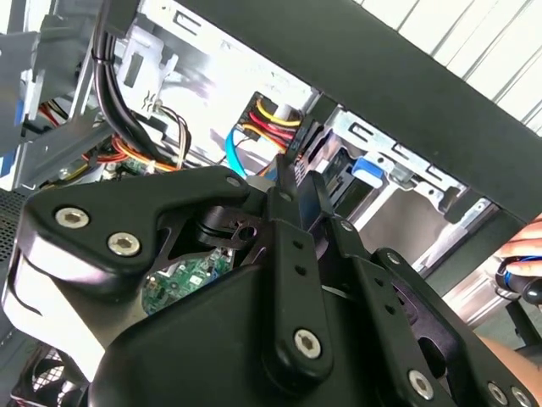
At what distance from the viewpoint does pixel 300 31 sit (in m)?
0.136

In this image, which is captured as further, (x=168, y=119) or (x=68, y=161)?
(x=168, y=119)

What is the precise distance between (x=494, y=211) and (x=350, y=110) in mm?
96

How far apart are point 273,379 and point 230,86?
0.291 metres

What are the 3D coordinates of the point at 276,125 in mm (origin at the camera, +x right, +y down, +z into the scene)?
(3, -37, 164)

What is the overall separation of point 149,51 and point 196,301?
232mm

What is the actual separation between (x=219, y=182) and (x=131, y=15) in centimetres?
8.7

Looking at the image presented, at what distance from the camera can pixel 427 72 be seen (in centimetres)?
14.1

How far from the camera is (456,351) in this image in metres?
0.091

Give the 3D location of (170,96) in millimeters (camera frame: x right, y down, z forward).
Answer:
(-96, -101, 321)

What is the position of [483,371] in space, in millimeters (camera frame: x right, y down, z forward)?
(54, 43, 83)

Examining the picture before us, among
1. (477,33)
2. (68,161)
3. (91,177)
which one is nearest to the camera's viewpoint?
(68,161)

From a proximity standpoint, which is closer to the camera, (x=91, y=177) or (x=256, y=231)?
(x=256, y=231)

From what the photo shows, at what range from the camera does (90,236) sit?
0.069 meters

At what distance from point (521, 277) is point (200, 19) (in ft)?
1.360

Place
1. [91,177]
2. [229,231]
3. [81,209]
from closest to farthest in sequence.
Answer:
1. [81,209]
2. [229,231]
3. [91,177]

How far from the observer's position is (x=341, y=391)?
0.219 ft

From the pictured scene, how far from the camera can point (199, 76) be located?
31.1cm

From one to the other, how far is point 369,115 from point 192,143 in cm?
23.1

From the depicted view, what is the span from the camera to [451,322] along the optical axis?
0.098 metres

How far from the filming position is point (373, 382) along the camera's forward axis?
0.071 meters

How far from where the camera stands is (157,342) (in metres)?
0.059

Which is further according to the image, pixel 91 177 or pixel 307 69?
pixel 91 177
